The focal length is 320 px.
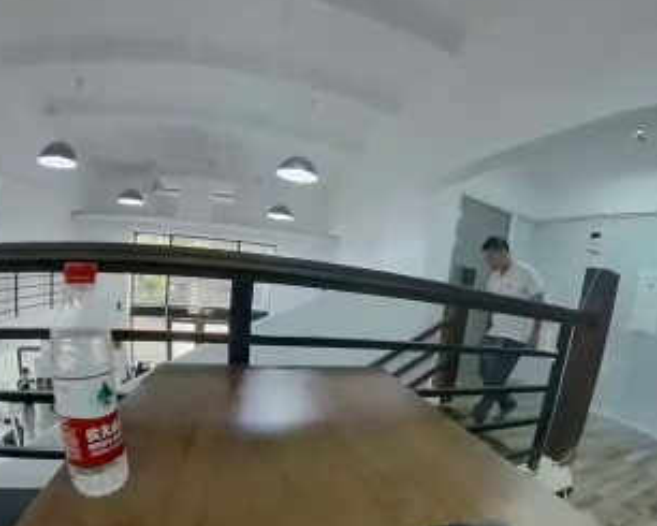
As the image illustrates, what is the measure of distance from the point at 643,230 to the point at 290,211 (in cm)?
590.7

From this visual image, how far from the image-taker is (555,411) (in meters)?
1.31

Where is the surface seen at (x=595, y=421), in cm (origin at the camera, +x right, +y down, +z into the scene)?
(262.4, 145.3, 220.7)

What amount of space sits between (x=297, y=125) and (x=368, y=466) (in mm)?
5241

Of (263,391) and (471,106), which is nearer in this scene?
(263,391)

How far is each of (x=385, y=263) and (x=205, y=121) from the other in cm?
338.2

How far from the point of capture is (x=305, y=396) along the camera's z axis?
0.63 meters

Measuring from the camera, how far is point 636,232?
2.56 metres

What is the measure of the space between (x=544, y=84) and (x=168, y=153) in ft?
18.33

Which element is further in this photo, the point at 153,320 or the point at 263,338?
the point at 153,320

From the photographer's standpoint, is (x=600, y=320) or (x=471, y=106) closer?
(x=600, y=320)

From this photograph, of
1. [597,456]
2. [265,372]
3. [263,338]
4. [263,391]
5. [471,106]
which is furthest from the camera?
[471,106]

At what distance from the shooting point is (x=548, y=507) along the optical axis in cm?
23.5

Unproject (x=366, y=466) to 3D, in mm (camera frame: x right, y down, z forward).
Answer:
(35, 254, 357)

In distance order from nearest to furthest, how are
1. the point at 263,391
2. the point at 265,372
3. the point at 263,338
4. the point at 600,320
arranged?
the point at 263,391 < the point at 265,372 < the point at 263,338 < the point at 600,320

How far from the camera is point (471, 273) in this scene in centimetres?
259.2

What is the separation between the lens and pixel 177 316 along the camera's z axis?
633.2cm

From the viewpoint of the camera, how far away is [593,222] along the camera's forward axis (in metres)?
3.12

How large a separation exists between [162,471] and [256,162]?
20.044 feet

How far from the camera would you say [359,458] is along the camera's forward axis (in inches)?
14.88

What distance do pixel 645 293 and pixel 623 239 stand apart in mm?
678

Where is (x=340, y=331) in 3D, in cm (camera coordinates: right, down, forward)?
(7.4, 48.4, 234.0)

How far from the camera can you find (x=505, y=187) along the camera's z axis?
3904mm
